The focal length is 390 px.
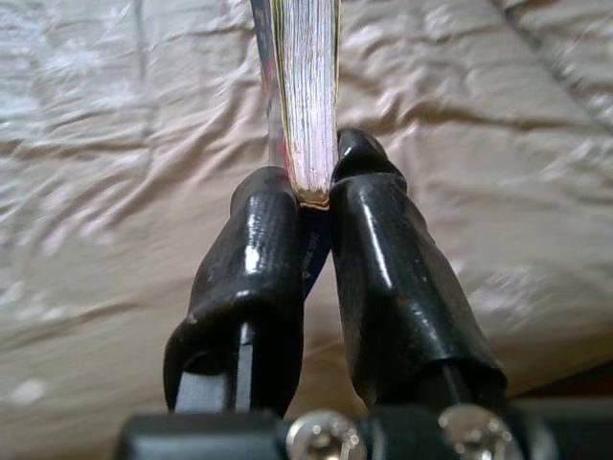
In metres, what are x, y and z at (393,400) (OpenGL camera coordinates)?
(0.019, -0.036, -0.079)

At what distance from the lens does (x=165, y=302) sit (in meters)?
0.344

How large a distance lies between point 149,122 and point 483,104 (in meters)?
0.422

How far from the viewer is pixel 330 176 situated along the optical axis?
0.081 m

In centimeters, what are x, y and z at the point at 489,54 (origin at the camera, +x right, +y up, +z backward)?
(27.5, 25.3, -55.1)

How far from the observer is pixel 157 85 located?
1.644ft

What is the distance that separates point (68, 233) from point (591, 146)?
1.907ft

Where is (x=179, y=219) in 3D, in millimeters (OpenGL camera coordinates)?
(-126, 7, -391)

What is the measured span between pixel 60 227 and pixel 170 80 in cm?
24.1

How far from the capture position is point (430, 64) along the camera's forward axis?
529 millimetres

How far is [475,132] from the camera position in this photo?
0.460 m

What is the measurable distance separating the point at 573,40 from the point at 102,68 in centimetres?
62.6

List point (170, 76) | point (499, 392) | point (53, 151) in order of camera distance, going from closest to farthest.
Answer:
point (499, 392), point (53, 151), point (170, 76)

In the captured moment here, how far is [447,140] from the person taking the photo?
45.2 cm

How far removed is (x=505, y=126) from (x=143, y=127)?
17.44 inches

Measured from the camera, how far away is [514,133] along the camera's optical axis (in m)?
0.459

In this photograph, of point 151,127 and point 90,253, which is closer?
point 90,253

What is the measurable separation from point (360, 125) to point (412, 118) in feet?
0.218

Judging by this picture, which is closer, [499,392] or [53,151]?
[499,392]

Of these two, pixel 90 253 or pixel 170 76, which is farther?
pixel 170 76

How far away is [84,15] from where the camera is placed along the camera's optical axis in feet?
1.909

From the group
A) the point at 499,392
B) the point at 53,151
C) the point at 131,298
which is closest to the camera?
the point at 499,392

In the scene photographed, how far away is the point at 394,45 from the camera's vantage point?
0.554 m
